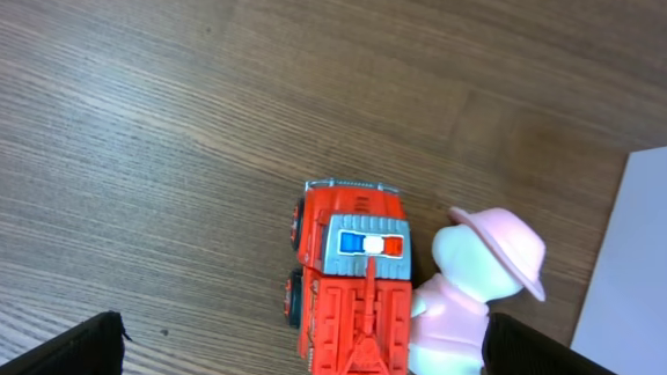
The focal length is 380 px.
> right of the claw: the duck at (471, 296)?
Yes.
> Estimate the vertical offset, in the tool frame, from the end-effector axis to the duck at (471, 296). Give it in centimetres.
6.6 cm down.
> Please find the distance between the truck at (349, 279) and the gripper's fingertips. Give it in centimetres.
Around 7.8 cm.
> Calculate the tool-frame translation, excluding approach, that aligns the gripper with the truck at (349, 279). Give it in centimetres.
2.0 cm to the right, then 3.6 cm down.
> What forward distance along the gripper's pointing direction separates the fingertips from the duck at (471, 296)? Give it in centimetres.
Around 9.0 cm.
